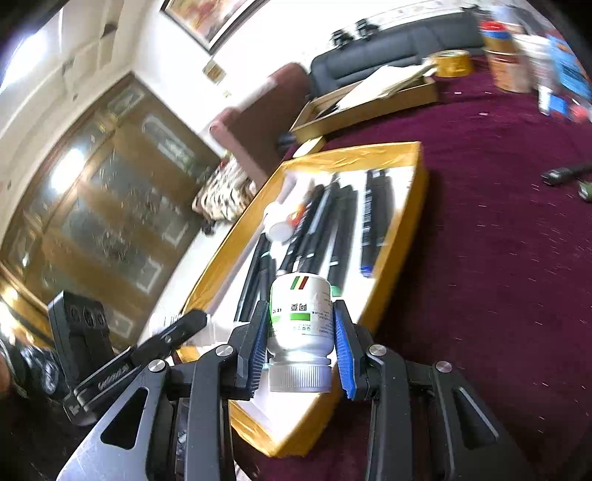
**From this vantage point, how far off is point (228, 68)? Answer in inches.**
66.0 in.

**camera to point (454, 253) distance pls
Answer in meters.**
0.159 m.

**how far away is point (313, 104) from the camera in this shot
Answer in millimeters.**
516 mm.

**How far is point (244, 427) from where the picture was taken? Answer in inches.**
5.2 in.

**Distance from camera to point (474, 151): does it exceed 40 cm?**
No.

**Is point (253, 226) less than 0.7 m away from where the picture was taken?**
Yes.

